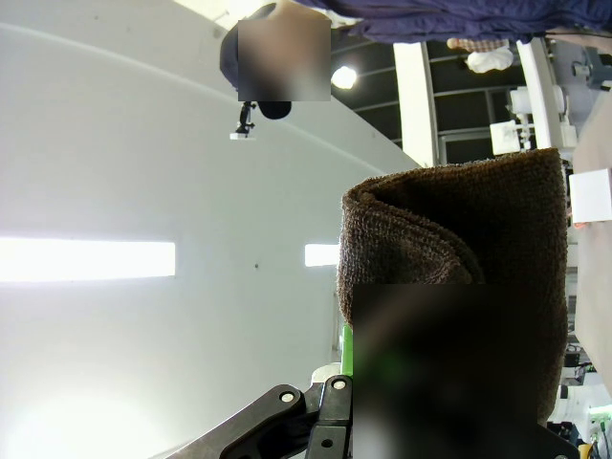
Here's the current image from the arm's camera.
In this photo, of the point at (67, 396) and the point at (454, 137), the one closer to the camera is the point at (67, 396).
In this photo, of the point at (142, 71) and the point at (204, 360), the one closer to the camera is the point at (142, 71).
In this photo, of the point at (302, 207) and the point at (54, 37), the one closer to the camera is the point at (54, 37).
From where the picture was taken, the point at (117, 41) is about 4.5 ft away.
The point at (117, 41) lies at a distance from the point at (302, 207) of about 5.7 ft.
